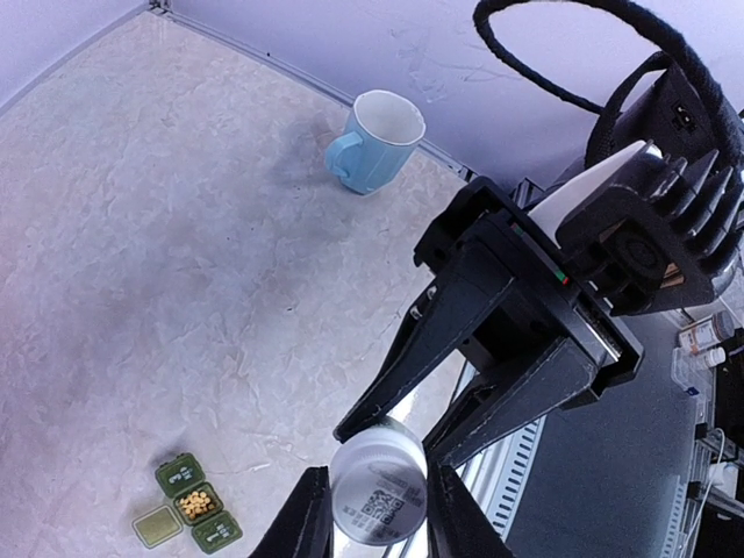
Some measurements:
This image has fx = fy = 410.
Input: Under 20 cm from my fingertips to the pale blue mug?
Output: No
